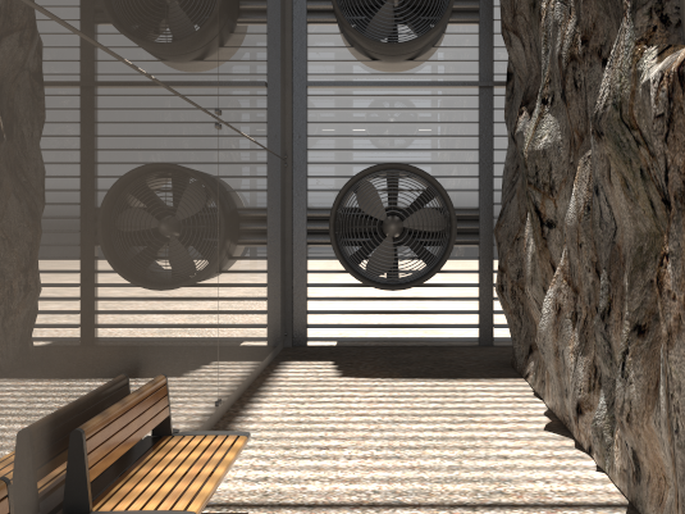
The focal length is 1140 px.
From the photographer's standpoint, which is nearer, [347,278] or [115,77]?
[115,77]

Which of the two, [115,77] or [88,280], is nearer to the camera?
[88,280]

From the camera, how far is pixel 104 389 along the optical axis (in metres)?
5.73

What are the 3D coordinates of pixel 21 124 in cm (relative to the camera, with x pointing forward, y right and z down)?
(443, -124, -51)

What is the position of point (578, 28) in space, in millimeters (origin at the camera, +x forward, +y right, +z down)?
(8721, 1832, -1772)

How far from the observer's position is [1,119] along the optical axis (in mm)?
4216

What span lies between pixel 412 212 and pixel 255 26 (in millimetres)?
4232

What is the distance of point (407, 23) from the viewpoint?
1547 centimetres

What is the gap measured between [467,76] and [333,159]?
7.17ft

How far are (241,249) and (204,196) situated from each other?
219 cm

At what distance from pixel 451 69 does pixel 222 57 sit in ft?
21.4

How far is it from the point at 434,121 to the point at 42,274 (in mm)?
11340

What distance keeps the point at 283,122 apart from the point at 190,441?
29.8ft

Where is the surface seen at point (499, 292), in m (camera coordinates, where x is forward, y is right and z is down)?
(12.75, 1.78, 0.40)

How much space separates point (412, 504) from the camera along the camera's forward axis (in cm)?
674

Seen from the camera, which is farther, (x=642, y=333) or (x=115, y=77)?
(x=642, y=333)

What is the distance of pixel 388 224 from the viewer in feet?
47.1

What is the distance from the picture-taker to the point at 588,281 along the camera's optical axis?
27.4 ft

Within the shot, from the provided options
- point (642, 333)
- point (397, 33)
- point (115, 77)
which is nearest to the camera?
point (115, 77)

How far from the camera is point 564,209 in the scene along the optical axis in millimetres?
9490

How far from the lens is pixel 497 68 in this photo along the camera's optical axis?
15.6 metres

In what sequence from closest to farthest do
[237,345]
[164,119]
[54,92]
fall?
1. [54,92]
2. [164,119]
3. [237,345]

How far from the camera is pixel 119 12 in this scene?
19.7 ft
